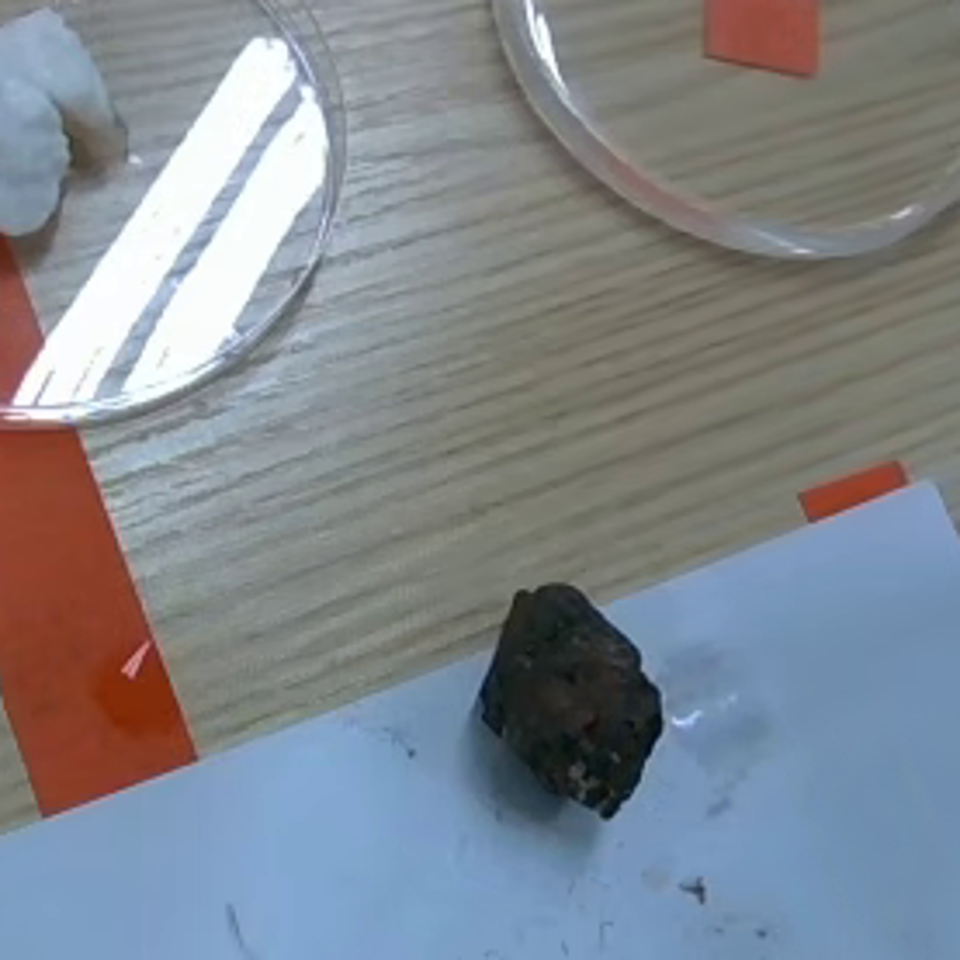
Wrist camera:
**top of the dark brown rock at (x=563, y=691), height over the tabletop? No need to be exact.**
2 centimetres

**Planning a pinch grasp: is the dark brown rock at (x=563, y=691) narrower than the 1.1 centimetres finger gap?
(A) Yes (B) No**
(B)

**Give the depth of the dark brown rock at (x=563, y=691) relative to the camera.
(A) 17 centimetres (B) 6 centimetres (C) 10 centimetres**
(A)

